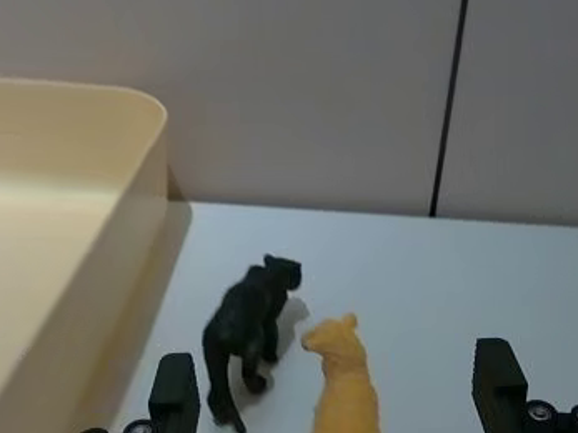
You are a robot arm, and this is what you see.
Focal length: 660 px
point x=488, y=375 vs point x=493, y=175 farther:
Point x=493, y=175.
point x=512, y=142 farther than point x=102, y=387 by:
0.116m.
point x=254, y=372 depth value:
0.324m.
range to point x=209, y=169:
0.475m.
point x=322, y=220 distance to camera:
0.460m.
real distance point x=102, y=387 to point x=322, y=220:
0.193m.
